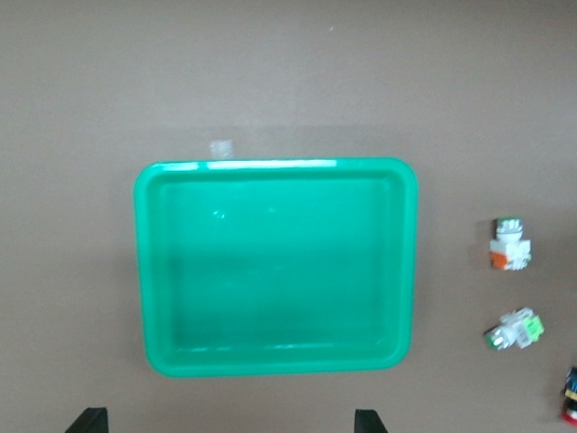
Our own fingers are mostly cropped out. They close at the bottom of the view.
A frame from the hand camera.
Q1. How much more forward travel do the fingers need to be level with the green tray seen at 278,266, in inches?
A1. 14.5

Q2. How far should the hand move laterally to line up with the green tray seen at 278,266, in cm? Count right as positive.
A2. +3.5

